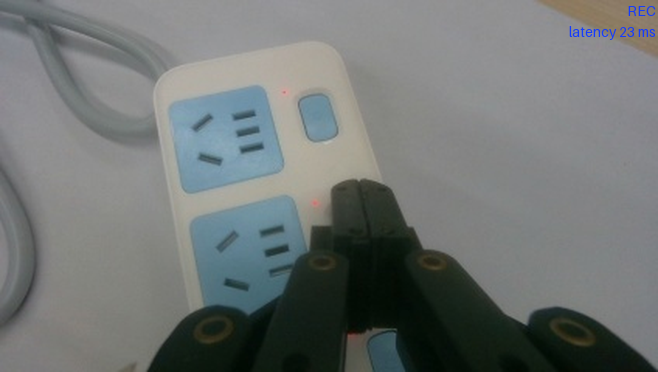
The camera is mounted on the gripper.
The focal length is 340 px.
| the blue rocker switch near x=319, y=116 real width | 1.1 cm |
